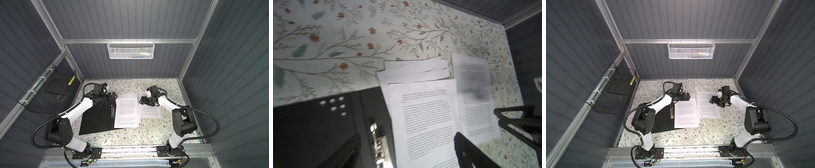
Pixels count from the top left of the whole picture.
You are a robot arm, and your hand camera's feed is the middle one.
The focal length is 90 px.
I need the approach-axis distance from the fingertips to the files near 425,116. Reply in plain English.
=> Only counting the approach direction, the files near 425,116 is forward of the fingertip plane by 13.2 centimetres.
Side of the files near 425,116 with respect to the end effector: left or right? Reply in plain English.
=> With respect to the fingers, the files near 425,116 is located on the right.
